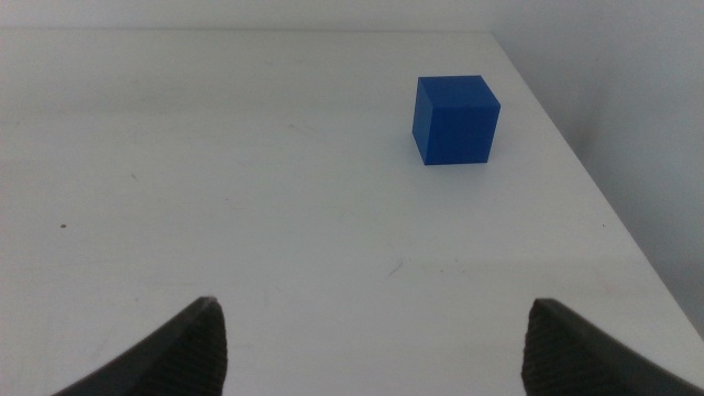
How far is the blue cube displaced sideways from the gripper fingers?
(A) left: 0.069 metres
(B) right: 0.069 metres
(B) right: 0.069 metres
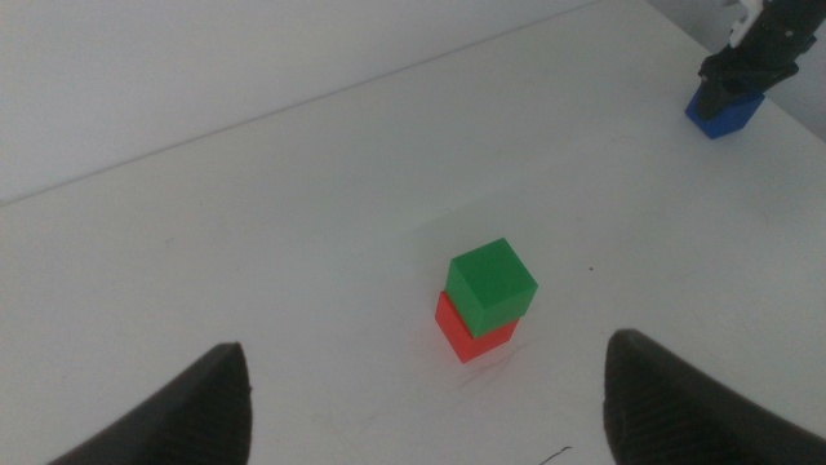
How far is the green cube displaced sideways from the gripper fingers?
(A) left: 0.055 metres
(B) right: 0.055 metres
(B) right: 0.055 metres
